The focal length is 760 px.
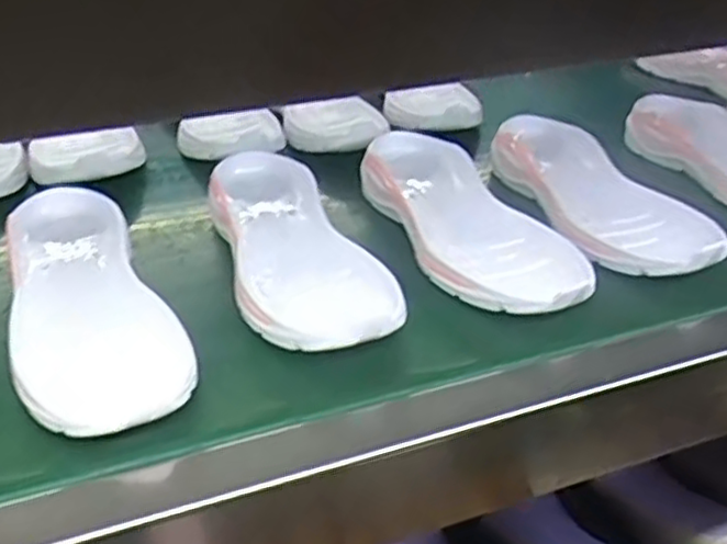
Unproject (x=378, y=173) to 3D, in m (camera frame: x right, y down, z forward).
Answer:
(0.012, -0.080, 0.618)

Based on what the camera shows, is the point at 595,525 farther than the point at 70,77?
Yes

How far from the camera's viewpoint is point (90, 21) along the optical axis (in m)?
0.55

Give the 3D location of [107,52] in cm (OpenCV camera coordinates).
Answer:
(-18.8, -16.1, 55.9)

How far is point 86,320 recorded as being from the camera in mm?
469

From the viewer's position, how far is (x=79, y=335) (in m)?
0.46

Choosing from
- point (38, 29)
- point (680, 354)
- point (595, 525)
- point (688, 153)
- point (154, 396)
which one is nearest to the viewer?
point (154, 396)

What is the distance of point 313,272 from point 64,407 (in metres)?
0.19

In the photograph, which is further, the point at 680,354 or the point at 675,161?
the point at 675,161

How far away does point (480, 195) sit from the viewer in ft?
1.97

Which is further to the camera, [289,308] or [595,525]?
[595,525]

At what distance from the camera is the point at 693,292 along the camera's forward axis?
52.1 centimetres

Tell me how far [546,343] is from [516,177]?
0.642 ft

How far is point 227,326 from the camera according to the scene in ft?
1.67

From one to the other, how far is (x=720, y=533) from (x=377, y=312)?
1.550ft

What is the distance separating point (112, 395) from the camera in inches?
16.35

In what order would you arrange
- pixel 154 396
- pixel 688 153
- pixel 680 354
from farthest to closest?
pixel 688 153 → pixel 680 354 → pixel 154 396

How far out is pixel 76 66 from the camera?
1.870 ft

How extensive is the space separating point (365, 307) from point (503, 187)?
246mm

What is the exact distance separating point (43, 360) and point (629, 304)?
0.37 metres

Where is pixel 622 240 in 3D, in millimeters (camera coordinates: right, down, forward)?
(191, -23, 562)

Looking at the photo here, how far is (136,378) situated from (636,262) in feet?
1.13

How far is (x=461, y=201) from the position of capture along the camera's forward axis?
602 millimetres
